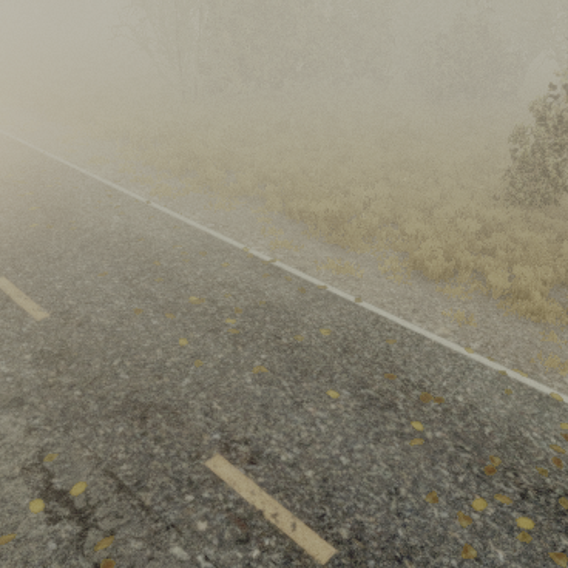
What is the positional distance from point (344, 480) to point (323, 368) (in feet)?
5.74

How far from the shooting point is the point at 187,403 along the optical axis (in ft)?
17.8

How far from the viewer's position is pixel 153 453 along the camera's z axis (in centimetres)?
481

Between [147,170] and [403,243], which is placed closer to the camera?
[403,243]

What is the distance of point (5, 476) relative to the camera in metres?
4.60

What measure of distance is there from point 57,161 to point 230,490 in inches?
458

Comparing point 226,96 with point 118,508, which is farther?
point 226,96

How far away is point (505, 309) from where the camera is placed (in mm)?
7833

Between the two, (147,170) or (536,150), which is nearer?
(536,150)

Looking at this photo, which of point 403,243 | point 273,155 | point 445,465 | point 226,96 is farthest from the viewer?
point 226,96

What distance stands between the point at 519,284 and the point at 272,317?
4167mm

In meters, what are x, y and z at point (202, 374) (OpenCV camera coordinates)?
(-0.94, 1.08, 5.87)

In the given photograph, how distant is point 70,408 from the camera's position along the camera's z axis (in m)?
5.36

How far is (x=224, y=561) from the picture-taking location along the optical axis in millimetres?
3814

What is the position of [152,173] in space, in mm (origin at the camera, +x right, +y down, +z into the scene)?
(-3351, -2798, 13500)

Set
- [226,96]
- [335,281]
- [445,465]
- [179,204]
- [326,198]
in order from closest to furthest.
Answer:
[445,465]
[335,281]
[326,198]
[179,204]
[226,96]

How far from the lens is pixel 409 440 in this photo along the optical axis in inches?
195

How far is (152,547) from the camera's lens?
394 centimetres

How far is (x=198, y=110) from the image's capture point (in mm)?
20109

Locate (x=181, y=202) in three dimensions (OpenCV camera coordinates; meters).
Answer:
(-2.27, -1.79, 11.68)

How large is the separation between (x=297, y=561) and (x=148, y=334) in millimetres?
3691

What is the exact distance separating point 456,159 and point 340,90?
43.2ft

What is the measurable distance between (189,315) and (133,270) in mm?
1692
